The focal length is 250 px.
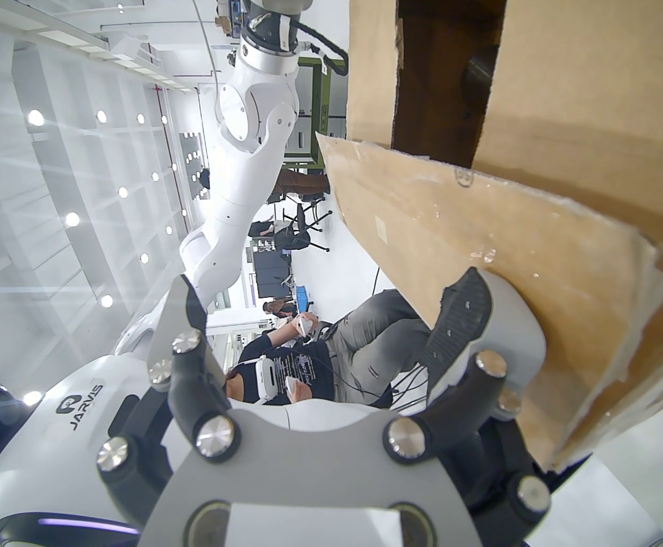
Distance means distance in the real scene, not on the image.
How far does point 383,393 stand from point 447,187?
3.257 feet

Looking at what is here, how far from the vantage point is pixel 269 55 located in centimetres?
28.2

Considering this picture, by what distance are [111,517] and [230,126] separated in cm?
55.2

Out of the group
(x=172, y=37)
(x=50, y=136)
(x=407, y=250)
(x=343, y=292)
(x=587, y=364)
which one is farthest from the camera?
(x=172, y=37)

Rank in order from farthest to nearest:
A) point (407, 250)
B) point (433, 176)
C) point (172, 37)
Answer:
point (172, 37) > point (407, 250) > point (433, 176)

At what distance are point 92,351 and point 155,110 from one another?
6.835 m

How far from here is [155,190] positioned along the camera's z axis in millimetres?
7020

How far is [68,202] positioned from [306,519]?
739.0cm

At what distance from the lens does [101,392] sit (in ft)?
1.148

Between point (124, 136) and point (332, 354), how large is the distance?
848.2 centimetres

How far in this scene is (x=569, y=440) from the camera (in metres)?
0.089

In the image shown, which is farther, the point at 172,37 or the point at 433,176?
the point at 172,37

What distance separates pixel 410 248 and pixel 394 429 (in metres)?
0.128

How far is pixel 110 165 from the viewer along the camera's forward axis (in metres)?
5.707

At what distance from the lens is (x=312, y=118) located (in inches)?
68.93

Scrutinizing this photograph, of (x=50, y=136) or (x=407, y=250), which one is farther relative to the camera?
(x=50, y=136)

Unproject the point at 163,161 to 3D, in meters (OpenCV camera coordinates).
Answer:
(-5.196, -3.443, 7.245)

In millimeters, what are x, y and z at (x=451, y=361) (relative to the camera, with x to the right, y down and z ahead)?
(39, 29, 84)

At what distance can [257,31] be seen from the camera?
259 millimetres

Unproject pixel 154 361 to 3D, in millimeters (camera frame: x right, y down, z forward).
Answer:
(-59, 29, 81)

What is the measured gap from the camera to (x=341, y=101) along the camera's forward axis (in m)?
1.728

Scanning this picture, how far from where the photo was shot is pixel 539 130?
86 millimetres

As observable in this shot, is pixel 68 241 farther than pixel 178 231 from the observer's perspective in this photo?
No
